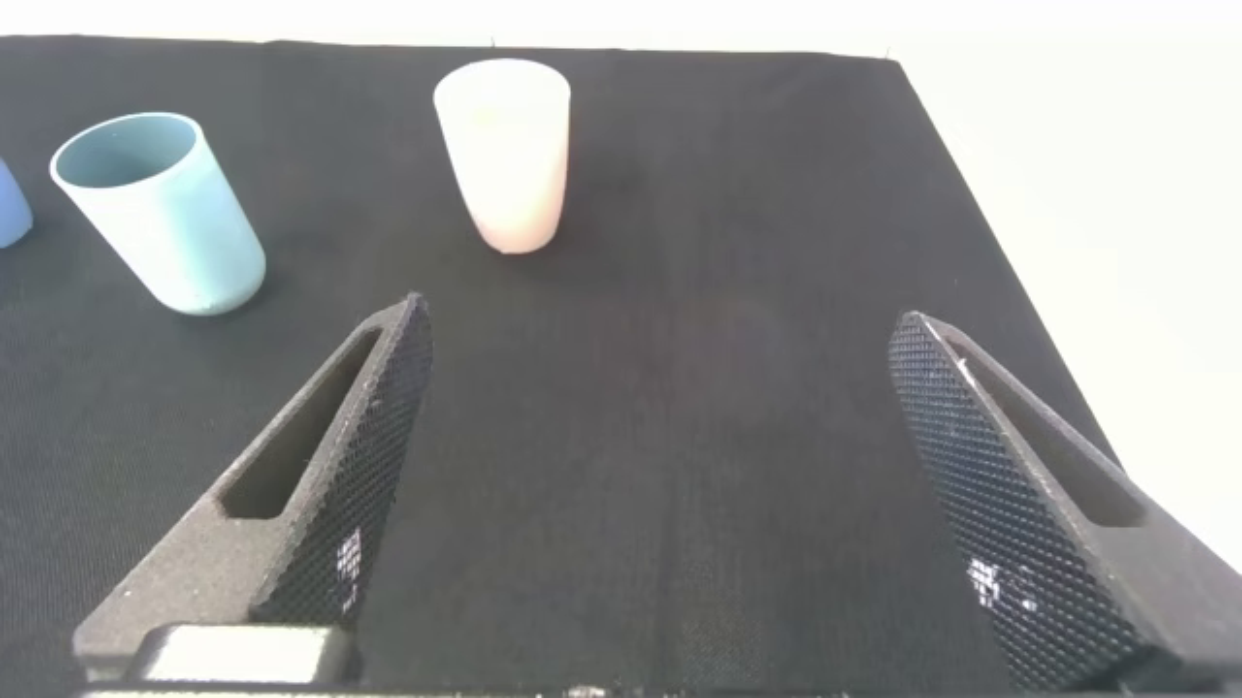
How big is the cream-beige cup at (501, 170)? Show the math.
True size: about 12.7 cm
Endpoints: (501, 59), (501, 253)
Size in the image = 253 - 59 = 194 px
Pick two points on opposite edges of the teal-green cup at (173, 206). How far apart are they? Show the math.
True size: about 7.6 cm
Endpoints: (119, 254), (220, 166)
Size in the image = sqrt((220 - 119)^2 + (254 - 166)^2) = 134 px
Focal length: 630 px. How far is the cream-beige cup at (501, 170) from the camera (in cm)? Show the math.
Depth = focal length * true size / size in the image = 630 * 12.7 / 194 = 41.2 cm
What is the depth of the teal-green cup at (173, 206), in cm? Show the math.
Depth = focal length * true size / size in the image = 630 * 7.6 / 134 = 35.7 cm
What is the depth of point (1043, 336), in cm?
39.9
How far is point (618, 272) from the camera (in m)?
0.448
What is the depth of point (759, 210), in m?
0.479
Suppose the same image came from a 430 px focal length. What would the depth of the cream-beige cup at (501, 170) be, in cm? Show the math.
Depth = focal length * true size / size in the image = 430 * 12.7 / 194 = 28.1 cm
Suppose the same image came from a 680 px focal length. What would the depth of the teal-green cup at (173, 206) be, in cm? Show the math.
Depth = focal length * true size / size in the image = 680 * 7.6 / 134 = 38.6 cm
